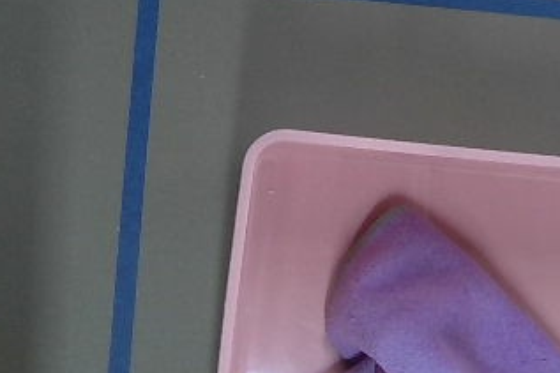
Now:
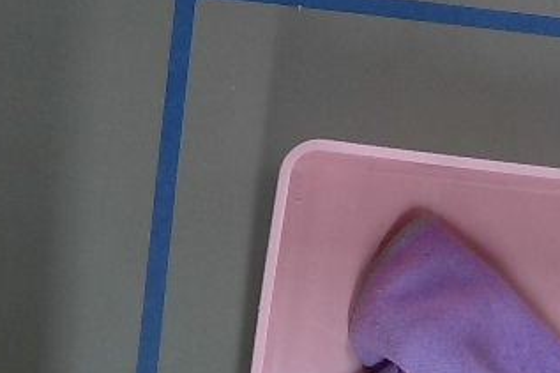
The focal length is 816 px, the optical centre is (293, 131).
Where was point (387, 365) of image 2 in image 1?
[364, 357]
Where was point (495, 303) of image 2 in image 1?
[474, 292]
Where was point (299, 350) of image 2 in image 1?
[275, 344]
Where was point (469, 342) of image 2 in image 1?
[446, 333]
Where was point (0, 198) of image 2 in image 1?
out of view
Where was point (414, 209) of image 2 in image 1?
[391, 197]
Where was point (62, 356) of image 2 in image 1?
[31, 355]
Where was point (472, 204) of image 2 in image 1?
[450, 191]
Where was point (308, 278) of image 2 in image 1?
[282, 270]
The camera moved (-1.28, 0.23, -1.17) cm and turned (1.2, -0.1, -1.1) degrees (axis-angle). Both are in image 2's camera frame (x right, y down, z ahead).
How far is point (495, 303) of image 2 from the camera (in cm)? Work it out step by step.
Same point in image 1: (474, 292)
Lens distortion: small
With the camera's turn undone = (474, 292) rotated by (-1.2, 0.1, 1.1) degrees = (473, 313)
Shift in x = 473 - 495 = -22 px
Pixels from centre = 473 - 293 = 180 px
Depth = (focal length * move right - pixels from centre * move ahead) / shift = (816 * (-1.28) - 180 * (-1.17)) / (-22) = (-1044.48 - (-210.6)) / (-22) = -833.88 / (-22) = 37.9 cm
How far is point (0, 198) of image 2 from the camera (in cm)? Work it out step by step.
Same point in image 1: out of view, so can't triangulate
Depth by eye: about 39.3 cm
